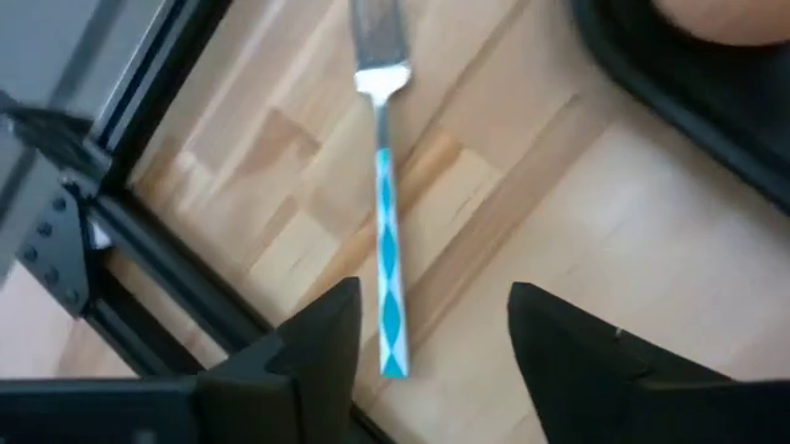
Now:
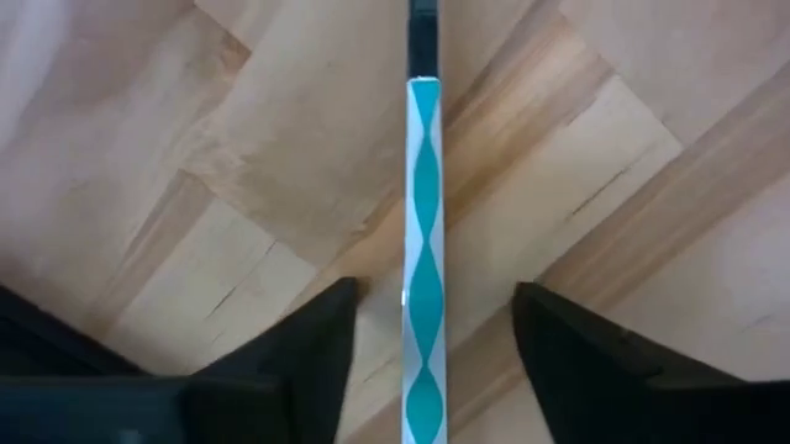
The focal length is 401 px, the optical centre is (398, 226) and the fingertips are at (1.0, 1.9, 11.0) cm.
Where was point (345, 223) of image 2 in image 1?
[354, 220]
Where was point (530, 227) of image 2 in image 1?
[440, 217]
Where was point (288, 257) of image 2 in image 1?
[328, 237]
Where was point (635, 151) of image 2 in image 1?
[480, 178]
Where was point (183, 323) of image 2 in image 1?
[276, 275]
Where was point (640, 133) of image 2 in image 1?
[482, 169]
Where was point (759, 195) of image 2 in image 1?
[548, 193]
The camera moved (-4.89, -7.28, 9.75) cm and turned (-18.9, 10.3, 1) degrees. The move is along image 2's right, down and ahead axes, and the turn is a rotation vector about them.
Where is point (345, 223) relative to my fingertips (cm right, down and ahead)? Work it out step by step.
In image 1: (354, 220)
Lens distortion: small
Without the rotation = (354, 220) rotated by (18.9, -10.3, -1) degrees = (271, 80)
Shift in y = 80 - 223 = -143 px
Pixels from centre = 80 - 226 = -146 px
Depth = (focal length * move down - pixels from centre * move ahead) / shift = (401 * (-7.28) - (-146) * 9.75) / (-143) = (-2919.28 - (-1423.5)) / (-143) = -1495.78 / (-143) = 10.5 cm
Right of the camera = (x - centre x) * depth / focal length = (345 - 398) * 10.5 / 401 = -1.4 cm
Down from the camera = (y - centre y) * depth / focal length = (223 - 226) * 10.5 / 401 = -0.1 cm
From the fingertips = (right, down, depth) - fingertips = (-1.4, -0.1, 10.5) - (1.0, 1.9, 11.0) = (-2.4, -2.0, -0.5) cm
Would the fingertips close on that exact spot? no
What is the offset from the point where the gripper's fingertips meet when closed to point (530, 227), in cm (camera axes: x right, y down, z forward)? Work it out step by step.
In image 1: (440, 217)
Lens distortion: small
Without the rotation = (440, 217) rotated by (18.9, -10.3, -1) degrees = (366, 78)
Shift in x = 366 - 530 = -164 px
Pixels from centre = 366 - 398 = -32 px
Depth = (focal length * move right - pixels from centre * move ahead) / shift = (401 * (-4.89) - (-32) * 9.75) / (-164) = (-1960.89 - (-312)) / (-164) = -1648.89 / (-164) = 10.1 cm
Right of the camera = (x - centre x) * depth / focal length = (530 - 398) * 10.1 / 401 = 3.3 cm
Down from the camera = (y - centre y) * depth / focal length = (227 - 226) * 10.1 / 401 = 0.0 cm
From the fingertips = (right, down, depth) - fingertips = (3.3, 0.0, 10.1) - (1.0, 1.9, 11.0) = (2.3, -1.9, -0.9) cm
Would the fingertips close on that exact spot? no
